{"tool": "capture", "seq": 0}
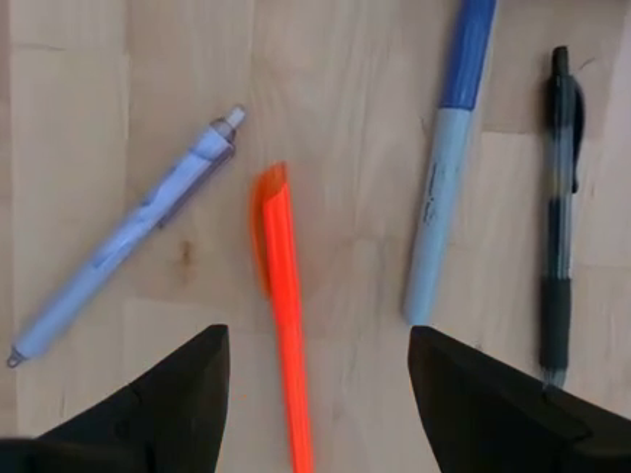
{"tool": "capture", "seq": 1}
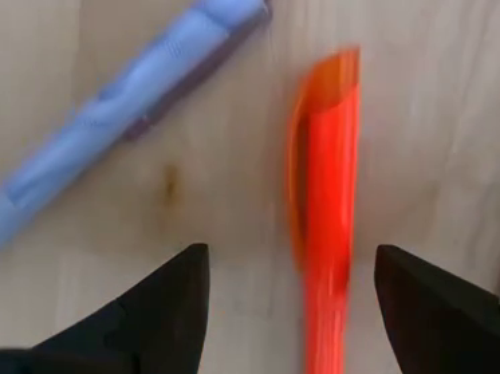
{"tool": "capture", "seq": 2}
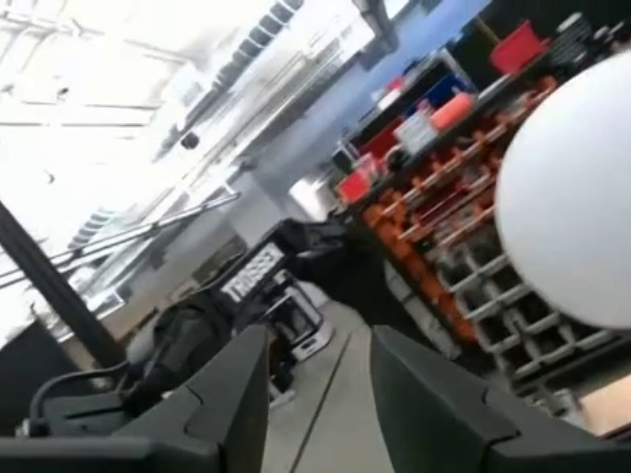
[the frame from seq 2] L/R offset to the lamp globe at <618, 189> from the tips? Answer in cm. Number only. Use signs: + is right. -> 20.5
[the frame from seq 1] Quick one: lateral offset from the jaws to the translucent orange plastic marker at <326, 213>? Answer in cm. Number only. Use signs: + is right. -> 0.9
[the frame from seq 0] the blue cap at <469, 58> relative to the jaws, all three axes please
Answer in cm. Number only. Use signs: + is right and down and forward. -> (6.4, -6.6, 9.6)
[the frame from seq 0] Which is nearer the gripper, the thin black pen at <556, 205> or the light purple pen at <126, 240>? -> light purple pen
